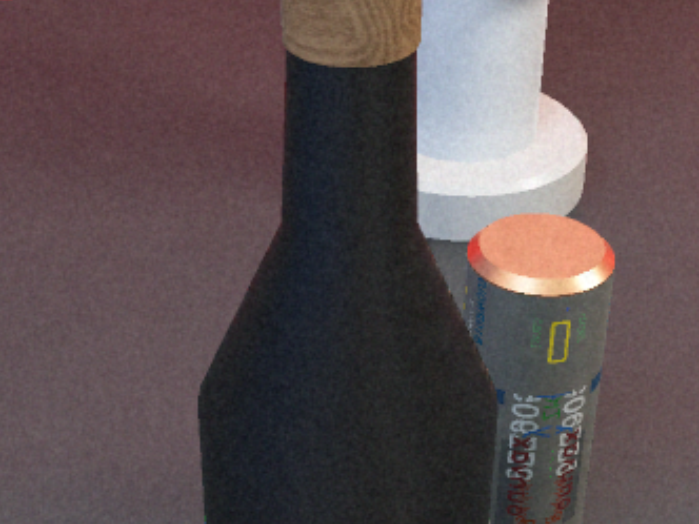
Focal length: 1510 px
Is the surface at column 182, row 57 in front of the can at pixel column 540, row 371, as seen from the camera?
No
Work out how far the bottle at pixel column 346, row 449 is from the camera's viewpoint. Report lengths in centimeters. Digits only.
34.8
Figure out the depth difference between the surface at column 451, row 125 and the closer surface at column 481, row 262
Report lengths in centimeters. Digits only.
25.4
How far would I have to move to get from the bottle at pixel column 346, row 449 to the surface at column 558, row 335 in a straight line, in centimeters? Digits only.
20.0
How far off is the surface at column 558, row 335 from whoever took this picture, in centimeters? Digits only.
53.3
